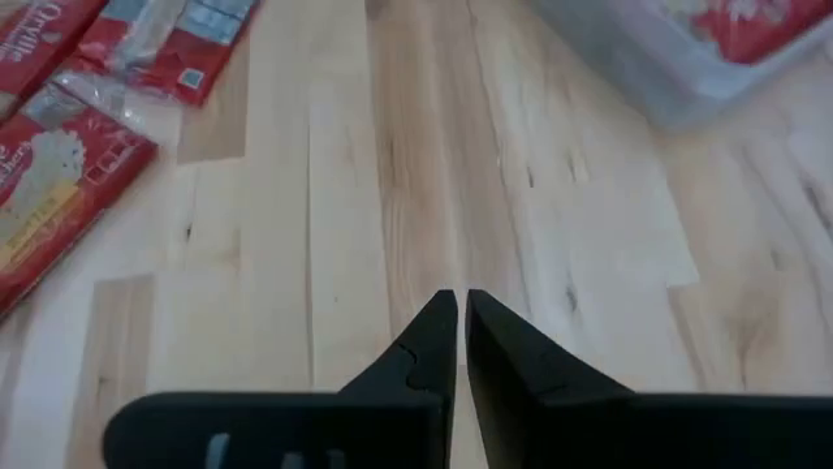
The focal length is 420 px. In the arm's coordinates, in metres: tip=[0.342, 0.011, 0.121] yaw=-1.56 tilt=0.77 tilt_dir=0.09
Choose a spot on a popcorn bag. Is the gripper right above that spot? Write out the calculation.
Popcorn bag: pixel (73, 156)
Spot straight below the gripper: (456, 365)
Offset right in the picture ≈ -0.240 m
Offset up in the picture ≈ 0.125 m
Picture right, in the arm's axes = (cos(yaw), sin(yaw)) = (cos(-1.56), sin(-1.56)) = (0.011, -1.000)
Picture up, in the arm's axes = (-sin(yaw), cos(yaw)) = (1.000, 0.011)
Move = offset right * picture right + offset up * picture up = -0.240 * (0.011, -1.000) + 0.125 * (1.000, 0.011) = (0.122, 0.241) m
Goal = tip + move = (0.342, 0.011) + (0.122, 0.241) = (0.464, 0.252) m
Length of the move = sqrt(0.122^2 + 0.241^2) = 0.270 m
Lined up (within 0.02 m)? 0.270 >= 0.02, so no
